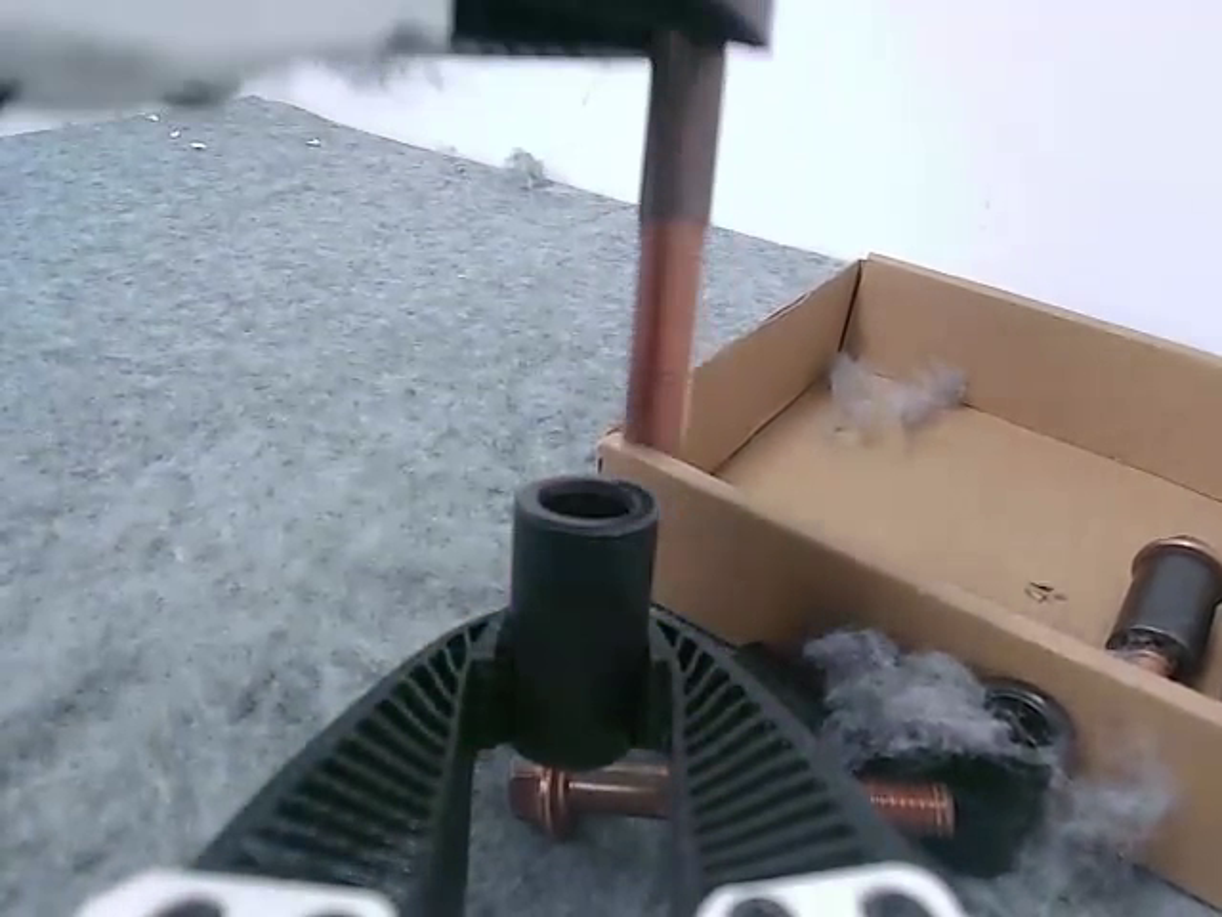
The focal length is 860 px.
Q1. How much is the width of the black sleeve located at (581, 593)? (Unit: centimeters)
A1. 1.9

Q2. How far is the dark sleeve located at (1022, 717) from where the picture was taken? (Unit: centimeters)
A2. 14.7

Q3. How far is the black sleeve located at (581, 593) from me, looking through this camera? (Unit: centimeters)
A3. 10.8

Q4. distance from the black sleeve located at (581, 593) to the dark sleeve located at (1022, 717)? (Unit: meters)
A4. 0.087

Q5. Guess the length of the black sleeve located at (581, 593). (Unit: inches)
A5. 1.6

